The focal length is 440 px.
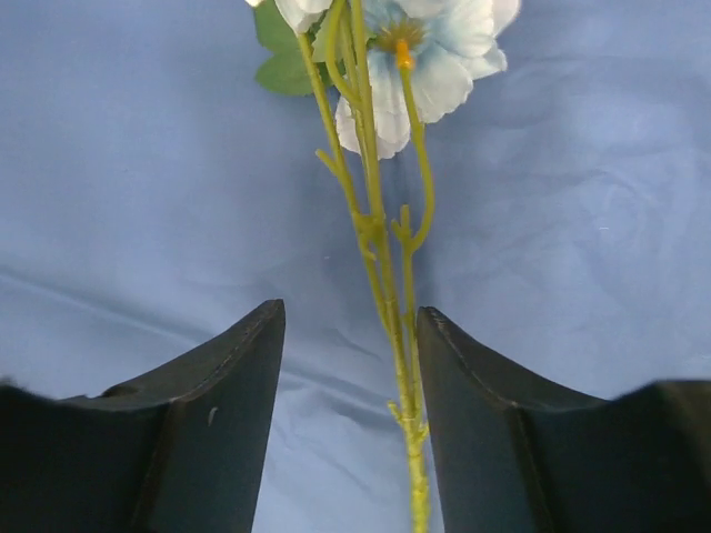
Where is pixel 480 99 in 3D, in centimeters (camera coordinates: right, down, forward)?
(4.3, -5.8, 15.0)

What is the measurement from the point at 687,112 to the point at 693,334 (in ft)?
0.26

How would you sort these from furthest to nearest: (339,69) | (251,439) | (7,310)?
(7,310)
(339,69)
(251,439)

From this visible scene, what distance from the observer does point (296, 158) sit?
166 mm

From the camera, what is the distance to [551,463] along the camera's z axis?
0.05 m

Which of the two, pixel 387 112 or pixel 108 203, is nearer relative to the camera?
pixel 387 112

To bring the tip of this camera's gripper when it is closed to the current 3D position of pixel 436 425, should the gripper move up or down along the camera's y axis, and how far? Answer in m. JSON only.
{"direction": "down", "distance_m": 0.027}

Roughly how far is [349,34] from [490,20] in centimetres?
4.2

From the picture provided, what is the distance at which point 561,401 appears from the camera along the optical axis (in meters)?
0.07

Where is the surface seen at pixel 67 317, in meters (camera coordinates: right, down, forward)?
(-0.138, 0.024, 0.204)

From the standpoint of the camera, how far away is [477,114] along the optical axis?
0.496 ft

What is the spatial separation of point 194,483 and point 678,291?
0.17 metres

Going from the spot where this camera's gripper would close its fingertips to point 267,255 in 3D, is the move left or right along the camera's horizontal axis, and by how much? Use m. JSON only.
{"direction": "left", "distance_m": 0.034}

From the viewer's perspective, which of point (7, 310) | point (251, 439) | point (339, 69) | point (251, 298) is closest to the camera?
point (251, 439)

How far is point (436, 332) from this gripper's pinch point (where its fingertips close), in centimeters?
3.7

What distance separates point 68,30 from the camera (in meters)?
0.17

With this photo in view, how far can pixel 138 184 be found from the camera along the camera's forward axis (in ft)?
0.59

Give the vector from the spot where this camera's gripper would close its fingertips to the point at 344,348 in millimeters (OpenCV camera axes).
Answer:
(-2, 16, 32)

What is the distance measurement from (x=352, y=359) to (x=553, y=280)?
8.5 centimetres

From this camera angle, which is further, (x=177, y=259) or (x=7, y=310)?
(x=7, y=310)

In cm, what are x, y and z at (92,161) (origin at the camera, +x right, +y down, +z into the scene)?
(-11.1, -4.4, 18.2)

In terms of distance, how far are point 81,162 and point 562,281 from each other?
0.20 m

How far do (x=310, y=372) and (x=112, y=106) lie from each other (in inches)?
5.37

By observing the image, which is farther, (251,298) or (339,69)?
(251,298)

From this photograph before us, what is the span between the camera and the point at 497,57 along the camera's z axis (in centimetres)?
13.4

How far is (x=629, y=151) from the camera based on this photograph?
0.480 ft

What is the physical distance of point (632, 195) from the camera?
0.490 feet
